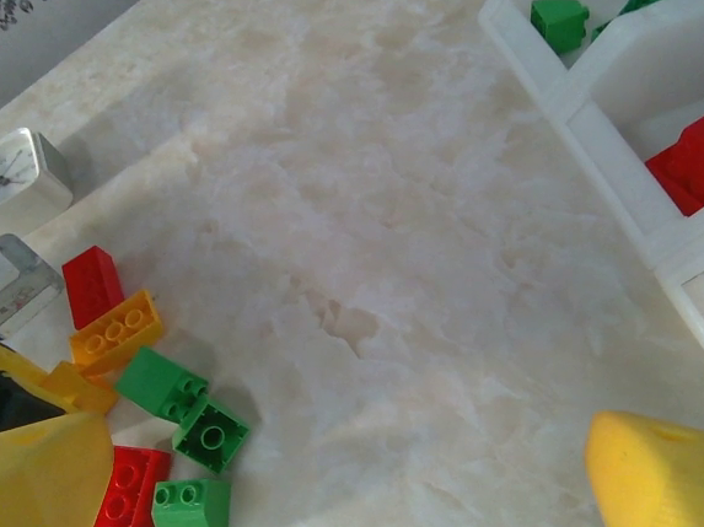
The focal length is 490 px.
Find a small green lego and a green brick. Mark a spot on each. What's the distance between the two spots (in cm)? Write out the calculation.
Small green lego: at (558, 19), depth ≈ 35.1 cm
Green brick: at (211, 434), depth ≈ 28.3 cm
Difference in the image plane ≈ 36.4 cm
Depth difference = 35.1 − 28.3 = 6.8 cm
Distance = √(difference in the image plane² + depth difference²) = √(36.4² + 6.8²) = 37.0 cm
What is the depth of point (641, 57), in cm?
27.8
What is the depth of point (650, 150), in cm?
31.4
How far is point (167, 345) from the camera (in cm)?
34.1
